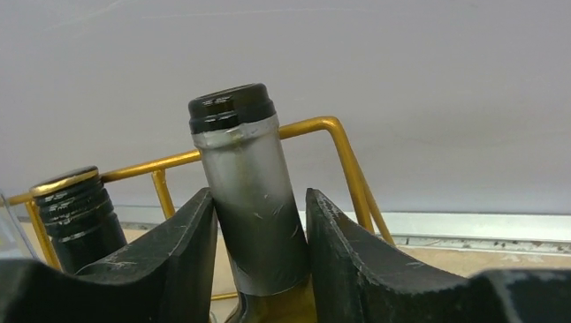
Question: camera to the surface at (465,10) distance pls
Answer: 17.4 centimeters

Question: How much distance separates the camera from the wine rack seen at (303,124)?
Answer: 14.1 centimeters

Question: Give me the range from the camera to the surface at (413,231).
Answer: 32.7 centimeters

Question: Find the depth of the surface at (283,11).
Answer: 19.5 centimeters

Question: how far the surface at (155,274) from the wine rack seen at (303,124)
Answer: 8.4 centimeters

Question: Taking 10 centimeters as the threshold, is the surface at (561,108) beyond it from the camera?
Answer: yes

